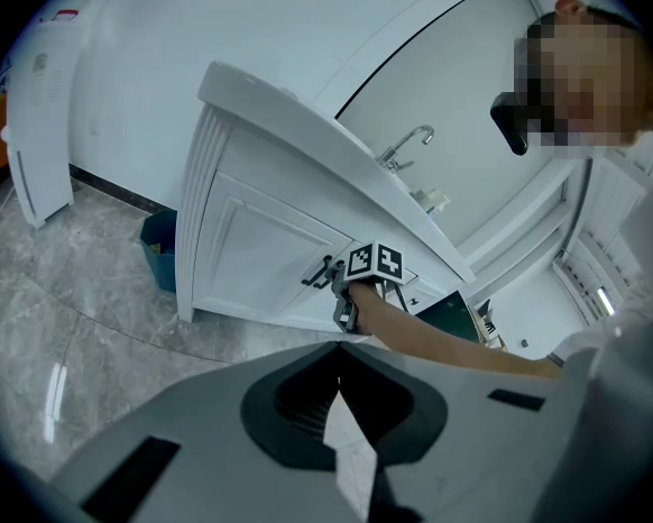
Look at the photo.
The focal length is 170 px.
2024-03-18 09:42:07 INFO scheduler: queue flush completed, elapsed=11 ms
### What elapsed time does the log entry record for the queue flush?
11 ms

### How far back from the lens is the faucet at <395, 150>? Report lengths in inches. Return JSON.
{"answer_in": 22.9}

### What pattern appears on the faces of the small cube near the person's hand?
The faces of the cube bear black-and-white square marker patterns.

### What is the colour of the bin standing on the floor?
The bin is dark teal blue.

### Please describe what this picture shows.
The picture shows a tilted, wide-angle view of a room in which a person with a blurred face reaches towards the handle of a white cabinet with a sink, holding a device that carries a patterned cube.

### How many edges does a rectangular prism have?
Twelve edges

